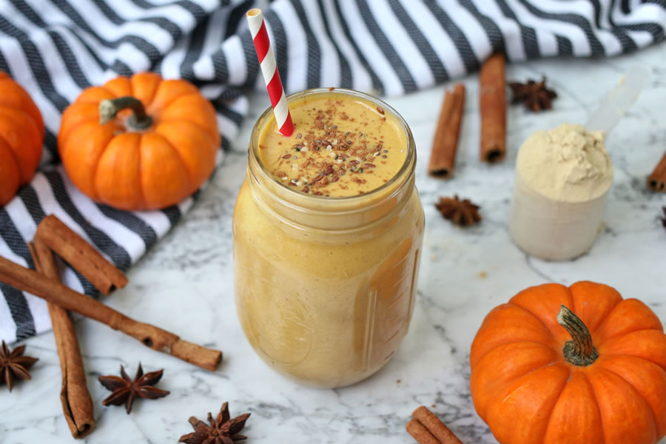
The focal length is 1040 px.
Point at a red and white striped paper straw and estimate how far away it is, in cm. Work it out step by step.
Location: (269, 70)
Edges: (251, 9), (288, 135)
Apparent size = √((288 - 251)² + (135 - 9)²) = 131 px
Physical size ≈ 5.2 cm
Depth = focal length × physical size / apparent size = 1040 × 5.2 / 131 = 41.3 cm
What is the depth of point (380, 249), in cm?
42.5
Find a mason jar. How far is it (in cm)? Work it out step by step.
Location: (326, 268)
Edges: (322, 386), (337, 89)
Apparent size = √((337 - 322)² + (386 - 89)²) = 297 px
Physical size ≈ 12.4 cm
Depth = focal length × physical size / apparent size = 1040 × 12.4 / 297 = 43.4 cm
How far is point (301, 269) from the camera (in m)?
0.424
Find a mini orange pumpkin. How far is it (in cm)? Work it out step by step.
Location: (139, 142)
Edges: (59, 149), (219, 135)
Apparent size = √((219 - 59)² + (149 - 135)²) = 161 px
Physical size ≈ 8.4 cm
Depth = focal length × physical size / apparent size = 1040 × 8.4 / 161 = 54.3 cm
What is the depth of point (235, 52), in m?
0.607
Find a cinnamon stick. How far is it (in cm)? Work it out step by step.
Location: (66, 354)
Edges: (40, 238), (86, 435)
Apparent size = √((86 - 40)² + (435 - 238)²) = 202 px
Physical size ≈ 9.3 cm
Depth = focal length × physical size / apparent size = 1040 × 9.3 / 202 = 47.9 cm
